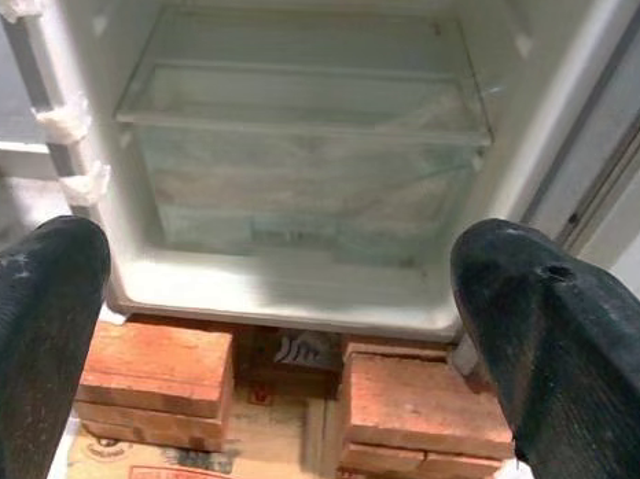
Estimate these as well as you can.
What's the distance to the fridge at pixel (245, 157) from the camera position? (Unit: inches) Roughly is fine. It's about 24 in away.
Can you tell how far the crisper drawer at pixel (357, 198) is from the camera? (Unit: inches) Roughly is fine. The camera is 25 in from the crisper drawer at pixel (357, 198).
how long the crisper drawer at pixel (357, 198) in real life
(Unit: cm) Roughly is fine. Roughly 35 cm.
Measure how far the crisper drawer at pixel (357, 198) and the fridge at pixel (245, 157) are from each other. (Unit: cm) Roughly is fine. It comes to 14 cm.
